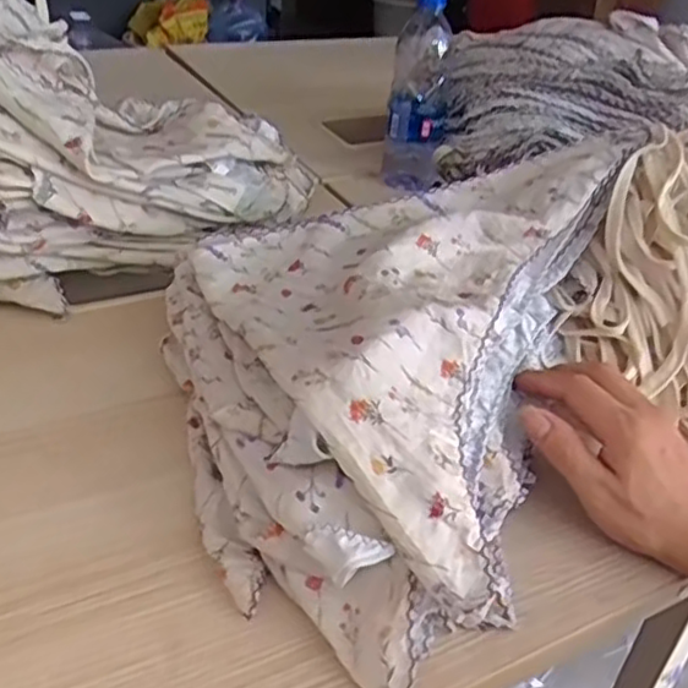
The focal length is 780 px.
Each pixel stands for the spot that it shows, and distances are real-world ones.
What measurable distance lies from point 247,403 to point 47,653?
165 mm

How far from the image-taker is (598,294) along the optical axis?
1.917ft

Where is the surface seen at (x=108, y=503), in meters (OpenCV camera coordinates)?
(-0.142, 0.096, 0.471)

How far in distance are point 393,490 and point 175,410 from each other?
0.201 m

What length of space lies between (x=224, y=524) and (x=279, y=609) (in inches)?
2.28

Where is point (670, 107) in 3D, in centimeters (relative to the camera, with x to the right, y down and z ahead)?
(31.8, -23.1, 75.6)

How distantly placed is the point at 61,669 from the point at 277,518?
12.4 cm

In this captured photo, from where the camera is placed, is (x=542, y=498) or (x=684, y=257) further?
(x=684, y=257)

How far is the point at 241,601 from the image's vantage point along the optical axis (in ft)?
1.343

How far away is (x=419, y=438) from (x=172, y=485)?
0.162m

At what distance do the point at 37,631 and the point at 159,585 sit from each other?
0.063 metres

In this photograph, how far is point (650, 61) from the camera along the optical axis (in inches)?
30.73

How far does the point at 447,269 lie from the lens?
1.817ft

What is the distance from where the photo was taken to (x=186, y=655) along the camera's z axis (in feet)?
1.281

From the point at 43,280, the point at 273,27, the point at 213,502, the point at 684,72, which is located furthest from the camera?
the point at 273,27

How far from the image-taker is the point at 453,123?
867mm

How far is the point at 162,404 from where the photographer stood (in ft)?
1.775

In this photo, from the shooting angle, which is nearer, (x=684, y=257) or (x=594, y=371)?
(x=594, y=371)

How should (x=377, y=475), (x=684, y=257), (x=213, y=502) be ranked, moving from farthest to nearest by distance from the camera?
(x=684, y=257) > (x=213, y=502) > (x=377, y=475)

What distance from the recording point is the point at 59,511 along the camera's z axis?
465 millimetres

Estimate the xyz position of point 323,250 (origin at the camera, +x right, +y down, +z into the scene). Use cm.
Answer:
(-1.5, -6.9, 57.5)

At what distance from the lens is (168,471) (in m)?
0.488

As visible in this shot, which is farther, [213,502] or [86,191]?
[86,191]
